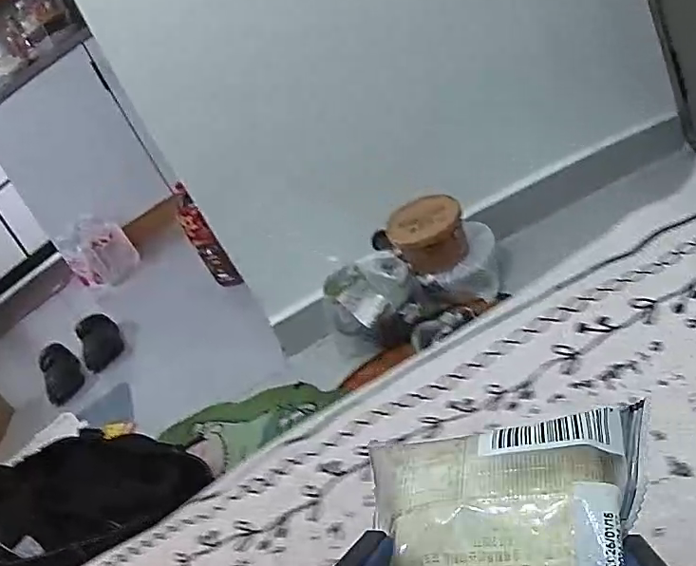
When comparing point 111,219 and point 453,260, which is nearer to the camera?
point 453,260

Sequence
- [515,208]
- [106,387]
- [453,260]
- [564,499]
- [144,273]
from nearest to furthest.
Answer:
[564,499], [453,260], [515,208], [106,387], [144,273]

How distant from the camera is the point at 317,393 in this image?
4.057 ft

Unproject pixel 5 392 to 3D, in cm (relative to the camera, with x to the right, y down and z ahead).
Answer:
(-114.4, 31.3, 212.0)

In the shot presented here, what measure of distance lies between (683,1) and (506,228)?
1.811 feet

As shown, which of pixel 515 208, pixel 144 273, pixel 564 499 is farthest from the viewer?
pixel 144 273

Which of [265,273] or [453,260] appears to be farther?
[265,273]

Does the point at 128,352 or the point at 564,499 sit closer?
the point at 564,499

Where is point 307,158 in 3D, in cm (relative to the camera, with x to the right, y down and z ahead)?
(-7.8, -22.5, 127.5)

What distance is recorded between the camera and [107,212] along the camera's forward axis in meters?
2.426

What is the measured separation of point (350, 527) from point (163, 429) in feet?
3.898

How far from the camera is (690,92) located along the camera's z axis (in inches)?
48.44

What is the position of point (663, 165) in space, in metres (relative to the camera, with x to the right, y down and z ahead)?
(0.616, -0.249, 1.306)

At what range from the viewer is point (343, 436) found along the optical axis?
35.9 cm

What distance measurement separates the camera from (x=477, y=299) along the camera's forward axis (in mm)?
1213

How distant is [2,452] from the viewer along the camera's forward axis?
1.754 meters

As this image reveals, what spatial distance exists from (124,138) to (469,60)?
1.474m

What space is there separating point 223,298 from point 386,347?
63.7 cm

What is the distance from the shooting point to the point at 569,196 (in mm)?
1336

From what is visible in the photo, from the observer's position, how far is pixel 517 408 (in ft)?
1.001

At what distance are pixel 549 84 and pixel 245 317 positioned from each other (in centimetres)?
82.3

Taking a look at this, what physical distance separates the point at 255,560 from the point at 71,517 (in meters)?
0.799

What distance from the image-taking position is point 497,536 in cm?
12.7
